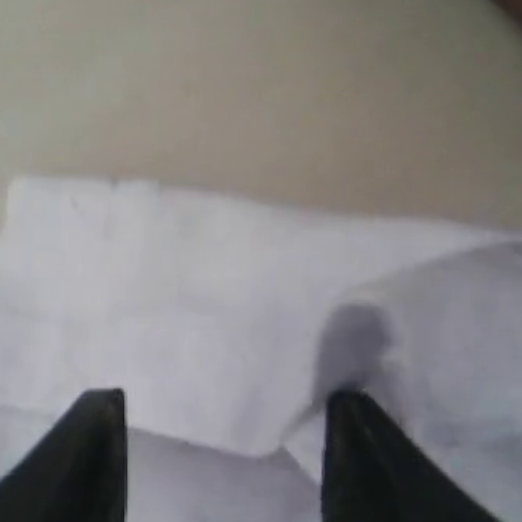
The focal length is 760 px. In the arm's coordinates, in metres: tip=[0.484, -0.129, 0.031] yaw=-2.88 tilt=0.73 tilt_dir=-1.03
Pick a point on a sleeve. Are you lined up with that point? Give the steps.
Sleeve: pixel (134, 294)
Going straight down, the gripper lands at: (278, 463)
Offset right in the picture ≈ -0.036 m
Offset up in the picture ≈ 0.040 m
Picture right, in the arm's axes = (cos(yaw), sin(yaw)) = (cos(-2.88), sin(-2.88)) = (-0.966, -0.259)
Picture up, in the arm's axes = (-sin(yaw), cos(yaw)) = (0.259, -0.966)
Move = offset right × picture right + offset up × picture up = -0.036 × (-0.966, -0.259) + 0.040 × (0.259, -0.966) = (0.045, -0.029) m
Target = tip + move = (0.484, -0.129) + (0.045, -0.029) = (0.529, -0.158) m
Length of the move = √(0.045² + (-0.029)²) = 0.054 m
Lined up (within 0.02 m)? 0.054 ≥ 0.02, so no
